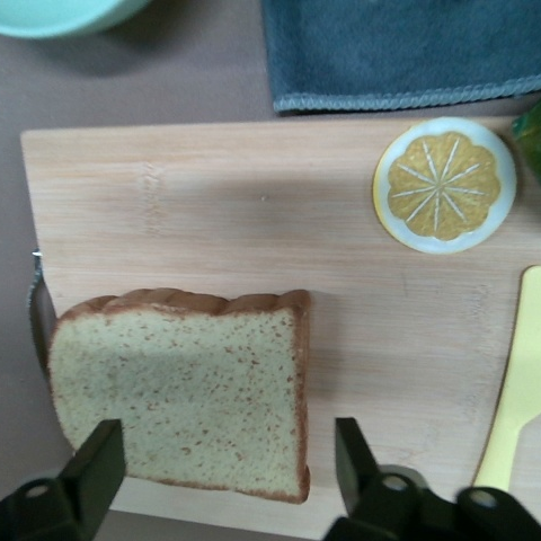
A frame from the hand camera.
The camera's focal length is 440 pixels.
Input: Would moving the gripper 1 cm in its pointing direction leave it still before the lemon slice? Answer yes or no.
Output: yes
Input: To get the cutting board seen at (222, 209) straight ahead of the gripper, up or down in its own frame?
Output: up
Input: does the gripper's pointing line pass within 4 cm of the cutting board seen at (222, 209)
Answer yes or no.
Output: no
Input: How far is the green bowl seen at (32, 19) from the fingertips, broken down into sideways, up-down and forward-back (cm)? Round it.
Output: left by 8 cm; up by 16 cm; forward by 4 cm
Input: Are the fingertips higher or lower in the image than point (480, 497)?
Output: higher
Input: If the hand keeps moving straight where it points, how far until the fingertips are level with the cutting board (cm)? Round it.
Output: 6 cm
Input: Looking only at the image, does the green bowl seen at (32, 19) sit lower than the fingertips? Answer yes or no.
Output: no
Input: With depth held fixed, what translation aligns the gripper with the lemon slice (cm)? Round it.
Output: right by 9 cm; up by 10 cm
